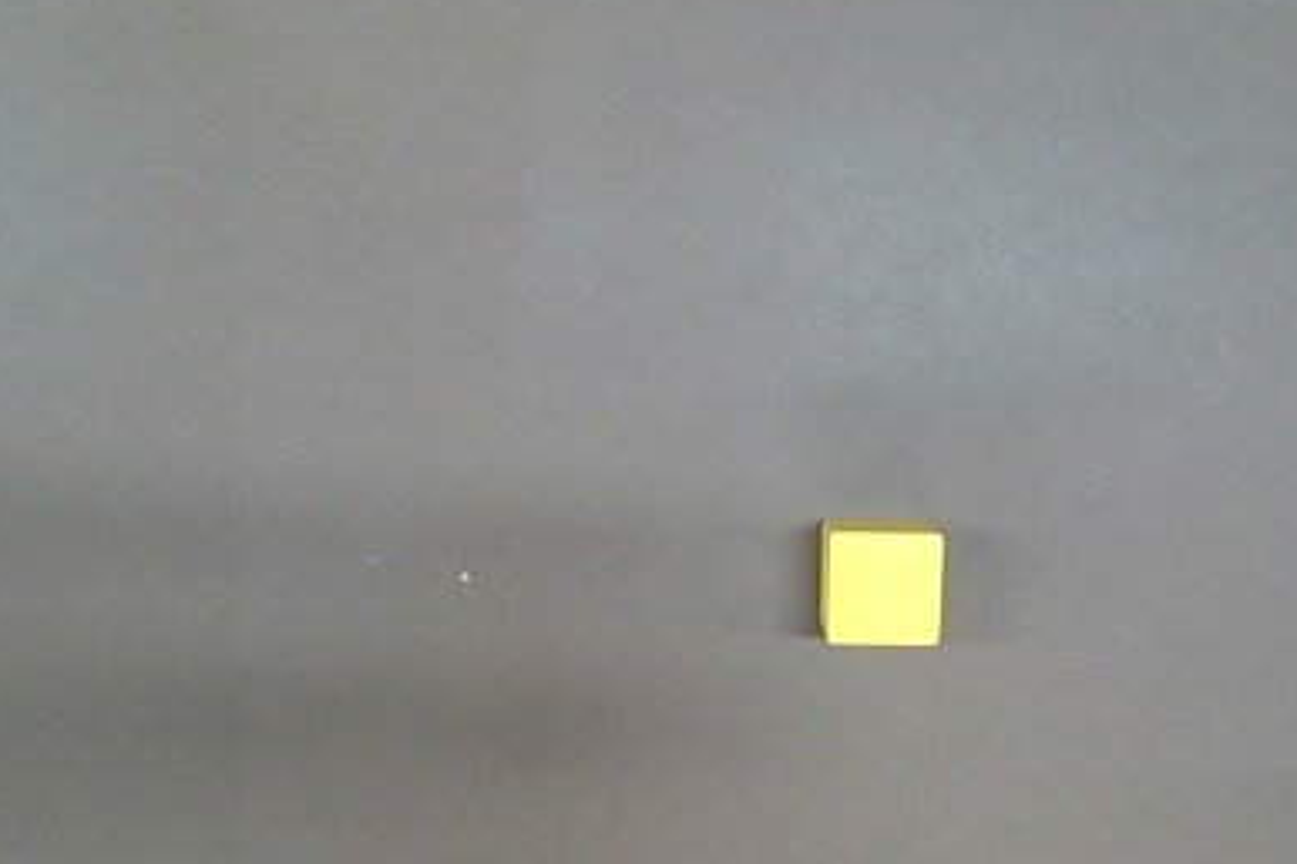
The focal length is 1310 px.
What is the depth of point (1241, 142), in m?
0.579
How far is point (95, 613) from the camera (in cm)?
61.4
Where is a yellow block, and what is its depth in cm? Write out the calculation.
Pixel: (882, 569)
Endpoints: (821, 583), (942, 583)
Span in pixels = 942 − 821 = 121 px
Physical span ≈ 5.2 cm
Distance from the camera = focal length × physical span ÷ span in pixels = 1310 × 5.2 ÷ 121 = 56.3 cm
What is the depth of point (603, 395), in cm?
59.8
